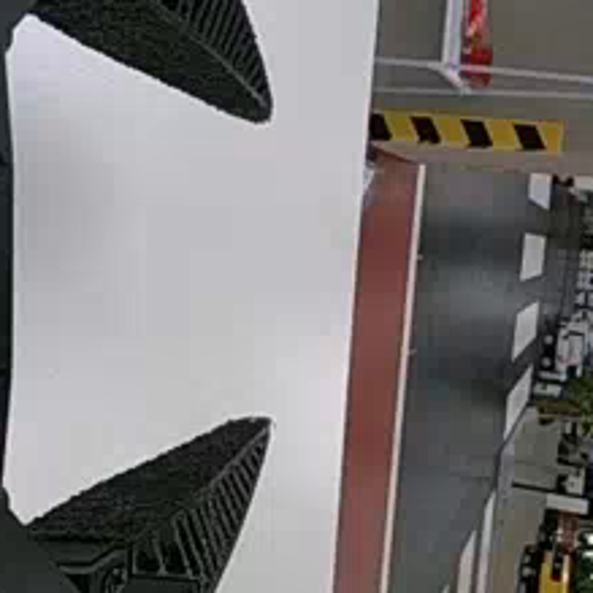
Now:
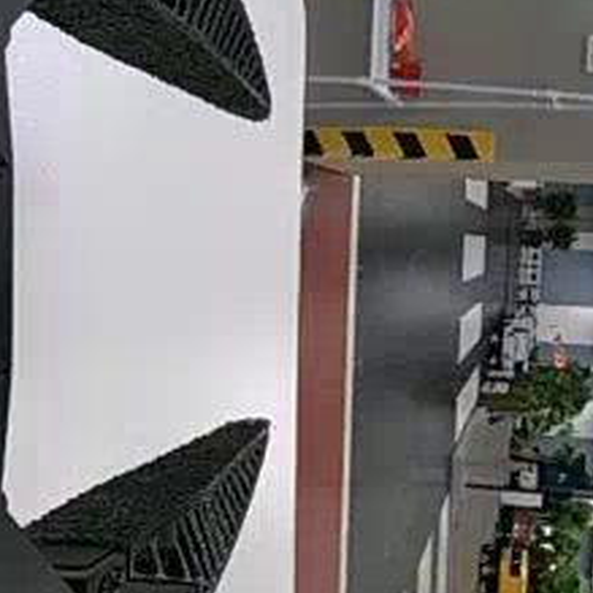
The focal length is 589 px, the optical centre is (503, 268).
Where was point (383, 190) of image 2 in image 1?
[447, 180]
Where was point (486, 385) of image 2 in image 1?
[537, 387]
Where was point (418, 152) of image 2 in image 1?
[484, 141]
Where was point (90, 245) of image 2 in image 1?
[142, 146]
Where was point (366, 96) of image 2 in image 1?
[436, 80]
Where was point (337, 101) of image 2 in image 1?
[406, 85]
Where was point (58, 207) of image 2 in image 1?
[109, 99]
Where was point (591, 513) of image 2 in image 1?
out of view
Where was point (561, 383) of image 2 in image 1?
out of view
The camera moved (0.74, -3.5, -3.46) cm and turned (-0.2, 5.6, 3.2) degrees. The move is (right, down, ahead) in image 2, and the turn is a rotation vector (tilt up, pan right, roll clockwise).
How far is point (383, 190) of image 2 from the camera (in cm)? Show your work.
In image 1: (447, 180)
Lens distortion: small
With the camera's turn undone = (447, 180) rotated by (0.2, -5.6, -3.2) degrees = (383, 182)
Disparity in y = 182 - 190 = -8 px, too small to triangulate
Depth ≈ 354.9 cm
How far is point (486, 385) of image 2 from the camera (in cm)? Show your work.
In image 1: (537, 387)
Lens distortion: small
With the camera's turn undone = (537, 387) rotated by (0.2, -5.6, -3.2) degrees = (486, 384)
Disparity in y = 384 - 385 = -1 px, too small to triangulate
Depth ≈ 894.9 cm
